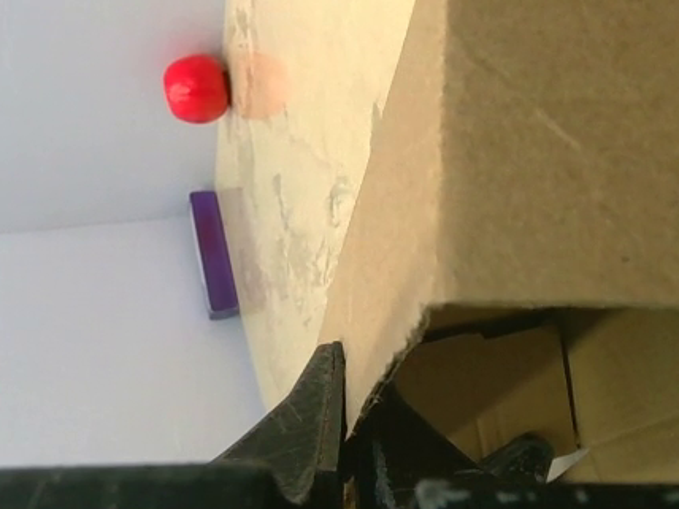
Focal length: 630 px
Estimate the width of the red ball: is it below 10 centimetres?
Yes
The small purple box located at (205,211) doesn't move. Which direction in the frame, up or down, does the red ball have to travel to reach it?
Down
